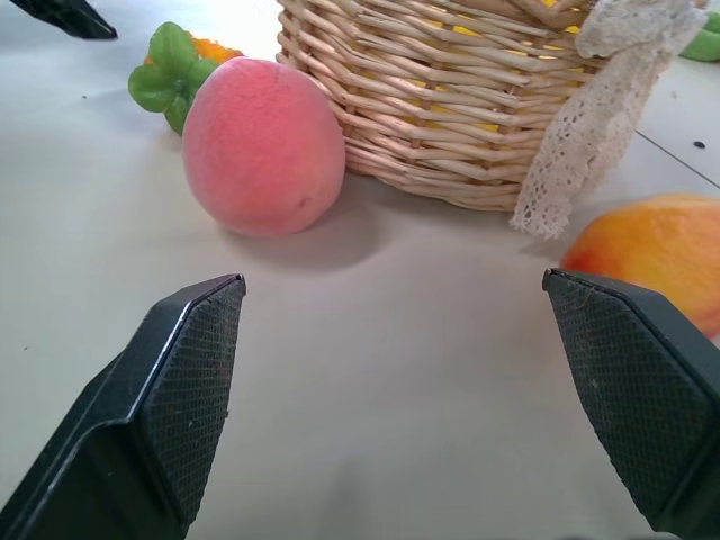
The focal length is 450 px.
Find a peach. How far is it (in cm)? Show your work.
Location: (266, 147)
Edge pixels: (249, 235), (280, 63)
Size in the image = √((280 − 249)² + (235 − 63)²) = 175 px
Actual size ≈ 6.9 cm
Depth = focal length × actual size / size in the image = 450 × 6.9 / 175 = 17.7 cm
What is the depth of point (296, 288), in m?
0.197
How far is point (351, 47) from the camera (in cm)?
19.2
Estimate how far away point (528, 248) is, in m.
0.230
